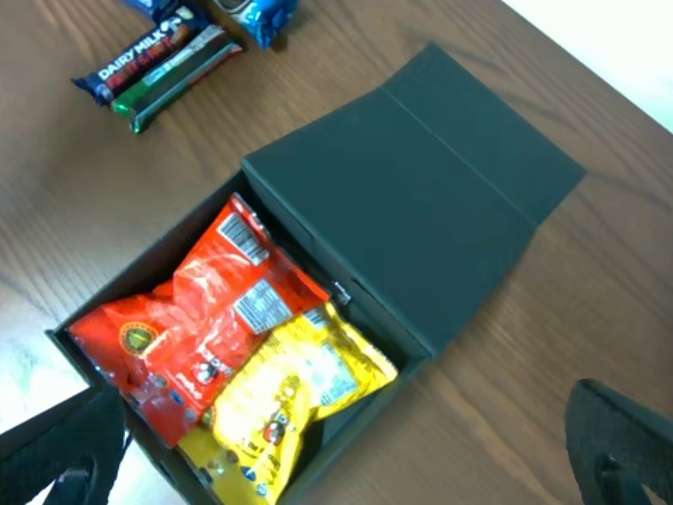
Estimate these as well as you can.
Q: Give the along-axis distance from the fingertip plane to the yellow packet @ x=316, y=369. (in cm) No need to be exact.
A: 20 cm
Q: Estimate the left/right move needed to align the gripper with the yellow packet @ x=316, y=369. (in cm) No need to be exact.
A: left: 2 cm
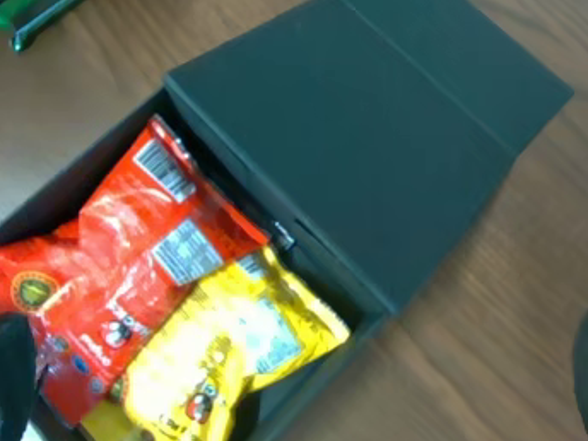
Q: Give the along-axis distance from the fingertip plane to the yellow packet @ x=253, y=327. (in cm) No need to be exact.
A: 19 cm
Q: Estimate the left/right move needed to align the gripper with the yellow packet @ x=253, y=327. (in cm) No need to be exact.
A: left: 3 cm
